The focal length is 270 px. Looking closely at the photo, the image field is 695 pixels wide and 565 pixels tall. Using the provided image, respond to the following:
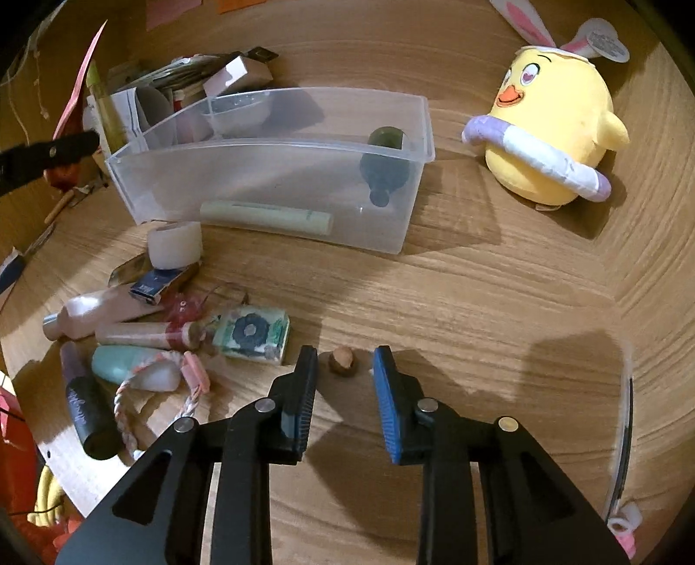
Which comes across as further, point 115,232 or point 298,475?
point 115,232

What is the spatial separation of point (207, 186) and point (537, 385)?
24.2 centimetres

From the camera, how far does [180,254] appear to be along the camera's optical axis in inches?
5.77

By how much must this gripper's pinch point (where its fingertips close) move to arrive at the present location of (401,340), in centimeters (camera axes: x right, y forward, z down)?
(2.9, 0.6, -0.9)

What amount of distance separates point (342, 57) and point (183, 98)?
21.8 centimetres

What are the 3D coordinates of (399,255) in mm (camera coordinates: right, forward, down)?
(37, 172, -22)

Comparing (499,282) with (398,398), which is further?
(499,282)

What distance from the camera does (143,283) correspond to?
0.14m

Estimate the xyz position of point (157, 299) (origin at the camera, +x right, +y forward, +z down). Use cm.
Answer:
(-10.7, 12.9, 0.6)

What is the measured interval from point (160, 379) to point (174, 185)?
0.14 metres

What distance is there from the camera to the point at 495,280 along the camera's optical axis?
159 mm

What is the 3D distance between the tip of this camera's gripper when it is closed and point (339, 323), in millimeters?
22

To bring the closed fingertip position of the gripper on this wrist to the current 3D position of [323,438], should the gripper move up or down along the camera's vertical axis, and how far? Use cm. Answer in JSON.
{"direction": "down", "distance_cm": 3.0}

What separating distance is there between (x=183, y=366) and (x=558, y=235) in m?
0.31

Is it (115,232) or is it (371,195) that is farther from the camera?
(115,232)

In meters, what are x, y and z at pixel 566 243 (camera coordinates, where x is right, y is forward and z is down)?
(0.212, 0.186, -0.043)

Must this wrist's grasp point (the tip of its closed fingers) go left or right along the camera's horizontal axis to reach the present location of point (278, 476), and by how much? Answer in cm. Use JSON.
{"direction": "left", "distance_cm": 2.9}

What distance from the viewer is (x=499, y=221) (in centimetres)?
19.9

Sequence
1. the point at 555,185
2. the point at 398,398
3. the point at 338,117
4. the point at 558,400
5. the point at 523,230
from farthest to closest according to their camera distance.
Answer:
the point at 338,117 > the point at 523,230 > the point at 555,185 > the point at 558,400 > the point at 398,398

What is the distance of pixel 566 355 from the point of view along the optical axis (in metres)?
0.12

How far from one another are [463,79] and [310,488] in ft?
1.35

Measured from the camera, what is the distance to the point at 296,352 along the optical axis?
0.433 feet

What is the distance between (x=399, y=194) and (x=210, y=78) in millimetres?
331

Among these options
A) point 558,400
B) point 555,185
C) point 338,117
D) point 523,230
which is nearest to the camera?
point 558,400

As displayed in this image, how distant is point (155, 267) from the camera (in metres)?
0.15

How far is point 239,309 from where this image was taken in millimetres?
133

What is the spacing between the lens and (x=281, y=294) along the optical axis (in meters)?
0.15
